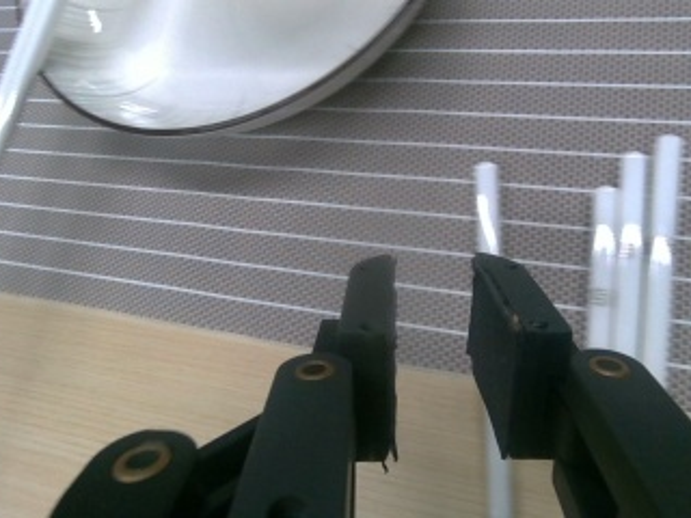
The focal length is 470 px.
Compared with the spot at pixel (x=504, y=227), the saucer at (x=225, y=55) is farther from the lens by 5 cm.
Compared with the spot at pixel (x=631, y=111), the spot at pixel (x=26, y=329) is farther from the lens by 6 cm.
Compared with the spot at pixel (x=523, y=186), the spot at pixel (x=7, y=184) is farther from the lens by 8 cm.
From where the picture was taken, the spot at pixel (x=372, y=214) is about 17 cm away.
